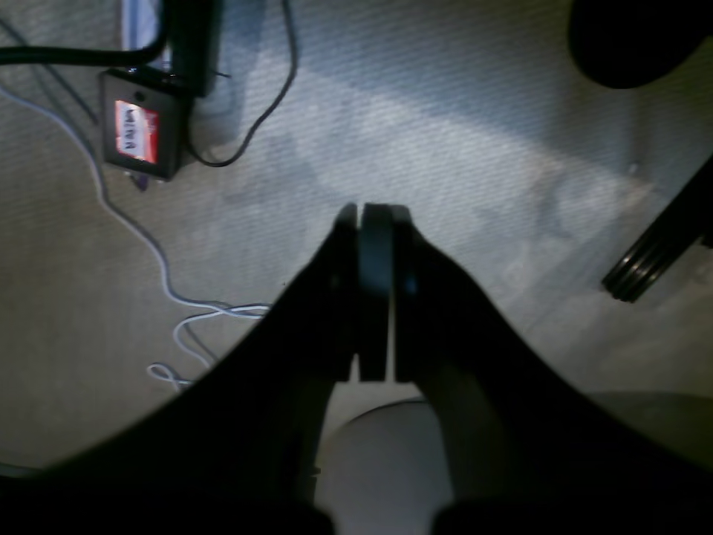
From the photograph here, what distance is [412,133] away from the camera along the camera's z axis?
25.1cm

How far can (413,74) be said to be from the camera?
0.23 meters

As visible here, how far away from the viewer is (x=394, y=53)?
0.736 feet

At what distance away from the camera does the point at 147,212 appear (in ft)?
0.93

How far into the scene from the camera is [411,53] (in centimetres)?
22.4

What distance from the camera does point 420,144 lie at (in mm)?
255

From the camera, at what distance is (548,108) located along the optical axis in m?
0.24

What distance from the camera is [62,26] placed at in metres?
0.23
